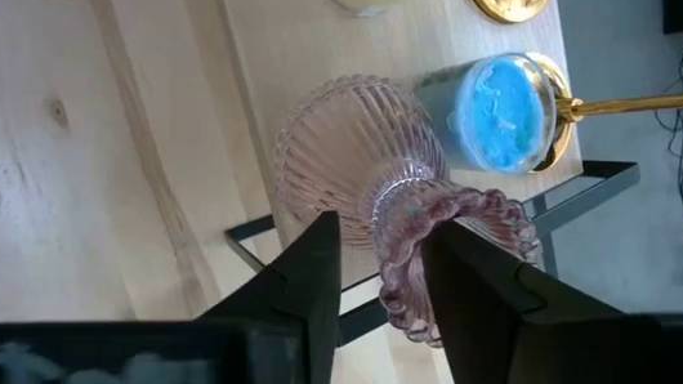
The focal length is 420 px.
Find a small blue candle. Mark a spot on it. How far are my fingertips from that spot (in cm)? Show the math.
Where the fingertips would meet: at (390, 234), depth ~ 10.9 cm
Small blue candle: at (482, 99), depth ~ 17.6 cm
Forward = object depth - fingertip depth = 17.6 - 10.9 = 6.7 cm
Right of the fingertips ~ 4.5 cm
Down from the fingertips ~ -4.5 cm
Straight-line distance = sqrt(forward**2 + right**2 + down**2) = sqrt(6.7**2 + 4.5**2 + (-4.5)**2) = 9.2 cm
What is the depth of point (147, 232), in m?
0.28
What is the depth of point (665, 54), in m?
2.19
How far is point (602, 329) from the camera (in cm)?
4.5
